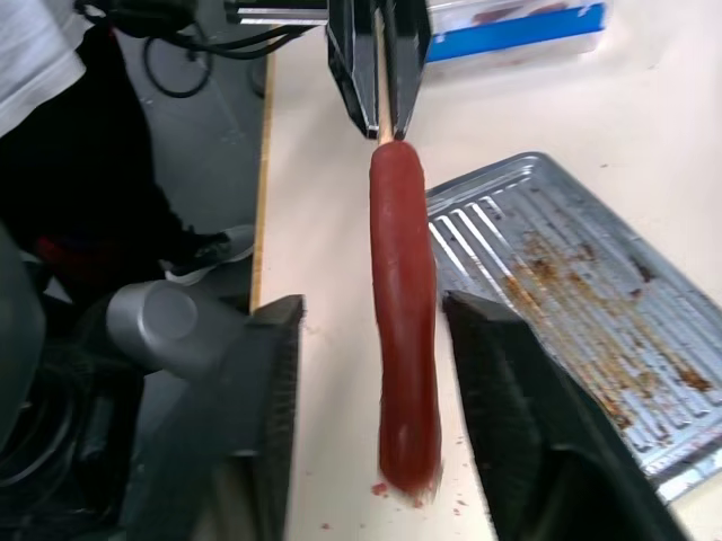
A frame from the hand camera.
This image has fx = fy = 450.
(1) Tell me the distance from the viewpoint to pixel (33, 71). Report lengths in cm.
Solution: 34.3 centimeters.
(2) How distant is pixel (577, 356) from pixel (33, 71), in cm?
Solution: 44.3 centimeters.
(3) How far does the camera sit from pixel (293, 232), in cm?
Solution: 33.7 centimeters.
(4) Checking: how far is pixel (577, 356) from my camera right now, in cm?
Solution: 26.2 centimeters.
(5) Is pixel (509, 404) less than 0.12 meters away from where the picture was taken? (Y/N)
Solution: Y.
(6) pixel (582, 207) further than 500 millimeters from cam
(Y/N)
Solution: N.
